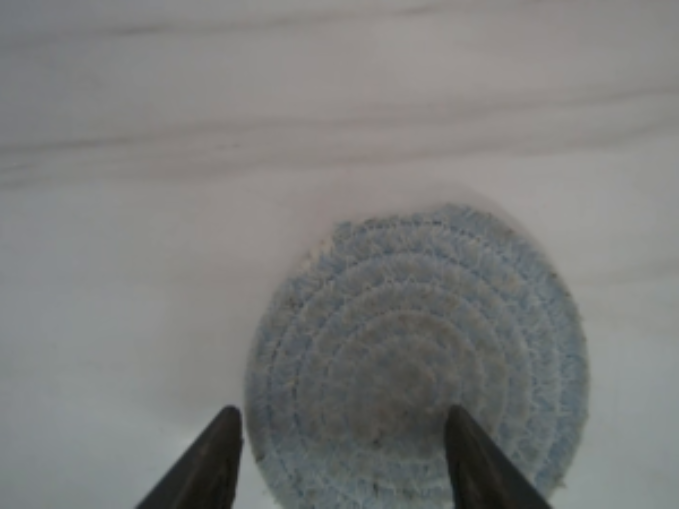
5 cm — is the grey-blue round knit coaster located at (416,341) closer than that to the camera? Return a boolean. False
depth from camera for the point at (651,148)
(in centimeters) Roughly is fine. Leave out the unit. 10
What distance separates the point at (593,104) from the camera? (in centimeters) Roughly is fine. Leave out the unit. 10
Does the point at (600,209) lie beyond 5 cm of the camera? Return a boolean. True
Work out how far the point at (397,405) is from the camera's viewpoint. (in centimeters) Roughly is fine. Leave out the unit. 11
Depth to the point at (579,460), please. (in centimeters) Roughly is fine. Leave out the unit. 11
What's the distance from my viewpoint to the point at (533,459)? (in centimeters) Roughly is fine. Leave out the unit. 11
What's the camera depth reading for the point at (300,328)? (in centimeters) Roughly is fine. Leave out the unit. 11
